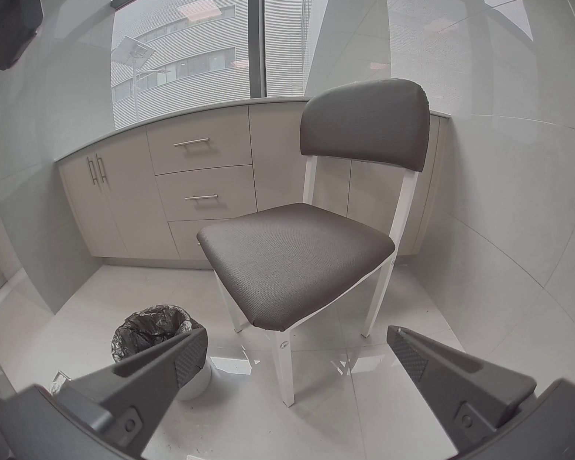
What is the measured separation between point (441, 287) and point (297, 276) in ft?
2.599

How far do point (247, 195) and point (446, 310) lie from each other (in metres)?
0.989

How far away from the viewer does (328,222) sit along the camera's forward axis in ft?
1.608

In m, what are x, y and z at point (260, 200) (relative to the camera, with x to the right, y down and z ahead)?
(-0.113, -0.122, 0.777)

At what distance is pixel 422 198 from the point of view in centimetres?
73.4

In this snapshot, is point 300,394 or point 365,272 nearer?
point 365,272

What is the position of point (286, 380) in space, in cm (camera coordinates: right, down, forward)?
(-0.4, 32.1, 34.2)

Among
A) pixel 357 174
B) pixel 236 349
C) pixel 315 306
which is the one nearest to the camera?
pixel 315 306

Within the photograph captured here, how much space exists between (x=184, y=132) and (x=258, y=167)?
1.069 feet

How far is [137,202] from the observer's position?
784 mm

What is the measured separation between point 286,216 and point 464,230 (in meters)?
0.671

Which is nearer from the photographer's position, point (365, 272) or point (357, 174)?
point (365, 272)

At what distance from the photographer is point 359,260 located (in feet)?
1.092

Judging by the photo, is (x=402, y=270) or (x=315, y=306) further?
(x=402, y=270)

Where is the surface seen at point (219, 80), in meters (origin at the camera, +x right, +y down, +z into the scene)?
(-0.419, -0.908, 0.951)

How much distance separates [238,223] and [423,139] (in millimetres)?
474

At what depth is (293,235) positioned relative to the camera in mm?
426

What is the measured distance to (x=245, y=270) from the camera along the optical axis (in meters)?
0.316

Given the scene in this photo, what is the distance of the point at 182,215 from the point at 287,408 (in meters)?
0.849

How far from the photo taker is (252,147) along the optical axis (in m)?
0.676

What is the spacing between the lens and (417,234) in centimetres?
81.7

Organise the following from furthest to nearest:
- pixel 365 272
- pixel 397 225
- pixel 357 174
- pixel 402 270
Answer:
pixel 402 270 > pixel 357 174 > pixel 397 225 > pixel 365 272

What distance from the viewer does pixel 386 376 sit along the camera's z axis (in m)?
0.481
